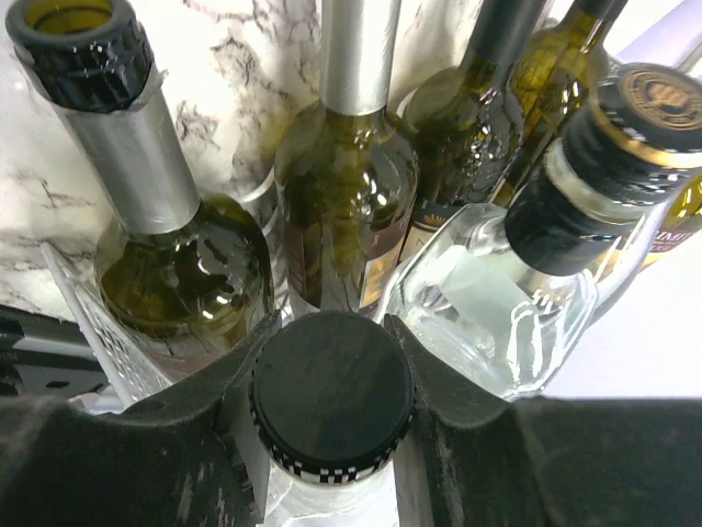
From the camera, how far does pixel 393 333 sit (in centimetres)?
12.0

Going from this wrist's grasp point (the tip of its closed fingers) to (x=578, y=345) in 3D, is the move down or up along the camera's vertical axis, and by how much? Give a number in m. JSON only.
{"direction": "down", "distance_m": 0.064}

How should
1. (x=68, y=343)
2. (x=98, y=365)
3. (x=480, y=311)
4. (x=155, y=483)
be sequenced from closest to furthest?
(x=155, y=483) < (x=480, y=311) < (x=68, y=343) < (x=98, y=365)

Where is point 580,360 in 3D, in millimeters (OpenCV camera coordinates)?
(237, 98, 447)

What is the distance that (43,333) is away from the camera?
0.24 metres

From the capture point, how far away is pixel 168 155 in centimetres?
12.5

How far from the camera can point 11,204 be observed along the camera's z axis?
16.9 centimetres

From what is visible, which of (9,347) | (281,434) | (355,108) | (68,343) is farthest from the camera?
(68,343)

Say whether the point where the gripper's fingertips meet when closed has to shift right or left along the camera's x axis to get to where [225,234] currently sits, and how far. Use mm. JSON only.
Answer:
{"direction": "left", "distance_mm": 46}

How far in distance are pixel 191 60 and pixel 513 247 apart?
0.469 feet

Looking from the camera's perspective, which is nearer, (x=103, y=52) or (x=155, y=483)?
(x=155, y=483)

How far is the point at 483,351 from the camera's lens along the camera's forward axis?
0.15 meters

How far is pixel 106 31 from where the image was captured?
0.09 metres

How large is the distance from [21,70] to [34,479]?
0.500 ft

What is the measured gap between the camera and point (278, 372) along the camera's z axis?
96mm

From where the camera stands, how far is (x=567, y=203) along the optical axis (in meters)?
0.11

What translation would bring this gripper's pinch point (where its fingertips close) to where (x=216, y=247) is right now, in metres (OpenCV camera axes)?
(-0.048, -0.027, 0.019)

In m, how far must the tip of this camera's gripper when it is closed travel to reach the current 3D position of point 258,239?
0.07

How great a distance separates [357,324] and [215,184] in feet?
0.53

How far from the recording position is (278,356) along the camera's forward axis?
9.8 centimetres

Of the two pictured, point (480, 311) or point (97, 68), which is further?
point (480, 311)

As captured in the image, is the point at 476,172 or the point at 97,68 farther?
the point at 476,172

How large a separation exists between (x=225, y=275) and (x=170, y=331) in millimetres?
31

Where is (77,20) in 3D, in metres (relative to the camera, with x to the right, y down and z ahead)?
(-0.060, -0.053, 0.092)

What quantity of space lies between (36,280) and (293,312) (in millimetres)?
161

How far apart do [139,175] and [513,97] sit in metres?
0.21

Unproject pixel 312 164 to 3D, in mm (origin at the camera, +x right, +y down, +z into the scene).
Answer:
(-19, -46, 195)
